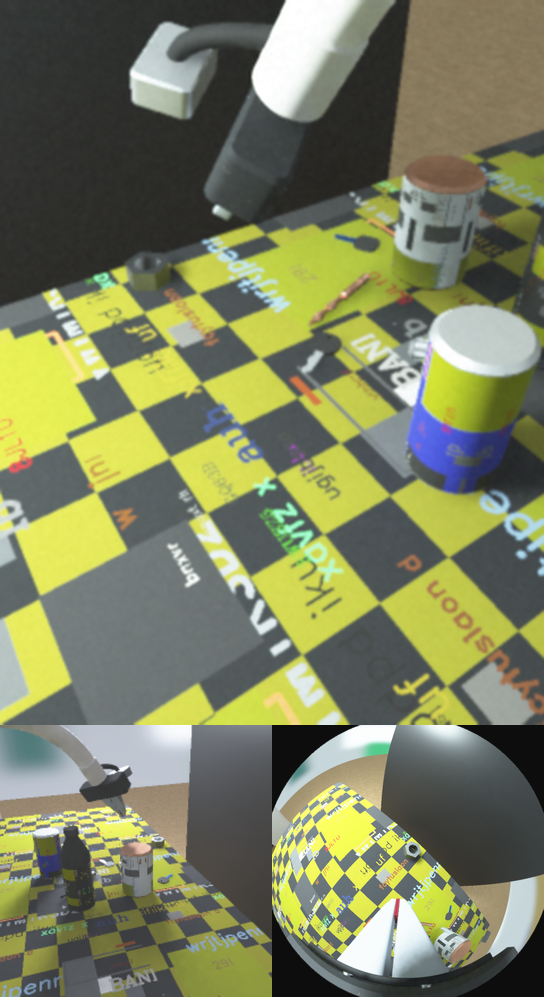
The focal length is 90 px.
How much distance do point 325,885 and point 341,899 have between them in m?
0.059

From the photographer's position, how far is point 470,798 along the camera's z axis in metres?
0.272

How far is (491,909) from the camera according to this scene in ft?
4.309

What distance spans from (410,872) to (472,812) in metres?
0.425

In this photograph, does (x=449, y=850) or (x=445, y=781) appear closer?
(x=445, y=781)

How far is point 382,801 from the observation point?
691mm

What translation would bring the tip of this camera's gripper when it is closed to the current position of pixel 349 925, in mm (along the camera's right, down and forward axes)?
(-137, 118, 62)

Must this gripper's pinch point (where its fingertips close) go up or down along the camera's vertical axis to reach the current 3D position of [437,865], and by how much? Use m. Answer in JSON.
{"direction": "up", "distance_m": 0.030}

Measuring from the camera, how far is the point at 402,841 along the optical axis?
24.3 centimetres

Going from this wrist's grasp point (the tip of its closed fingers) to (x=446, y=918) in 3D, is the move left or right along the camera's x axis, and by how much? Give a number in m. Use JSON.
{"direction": "right", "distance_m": 0.131}

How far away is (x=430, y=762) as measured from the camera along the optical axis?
231mm

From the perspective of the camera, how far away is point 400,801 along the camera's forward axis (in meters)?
0.570

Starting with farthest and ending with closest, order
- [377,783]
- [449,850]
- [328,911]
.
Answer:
1. [377,783]
2. [449,850]
3. [328,911]

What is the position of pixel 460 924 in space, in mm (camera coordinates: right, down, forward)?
(193, 234, 233)

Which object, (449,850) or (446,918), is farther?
(449,850)

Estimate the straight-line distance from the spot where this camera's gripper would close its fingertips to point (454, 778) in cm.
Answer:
50.3

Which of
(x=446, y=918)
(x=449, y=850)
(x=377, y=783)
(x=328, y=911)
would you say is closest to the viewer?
(x=328, y=911)

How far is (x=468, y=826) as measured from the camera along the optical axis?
39.4 cm

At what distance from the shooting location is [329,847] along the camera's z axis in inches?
7.10

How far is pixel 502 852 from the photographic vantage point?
30.6 centimetres

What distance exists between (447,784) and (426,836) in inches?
17.37

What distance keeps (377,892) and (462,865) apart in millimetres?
686

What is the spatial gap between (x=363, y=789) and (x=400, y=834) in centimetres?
163.9

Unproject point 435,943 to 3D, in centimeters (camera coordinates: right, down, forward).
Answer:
(7.4, 22.2, 15.9)

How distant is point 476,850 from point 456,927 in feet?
1.529

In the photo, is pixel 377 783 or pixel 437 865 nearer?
pixel 437 865

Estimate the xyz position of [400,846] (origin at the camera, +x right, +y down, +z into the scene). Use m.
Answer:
(-0.022, -0.040, 0.238)
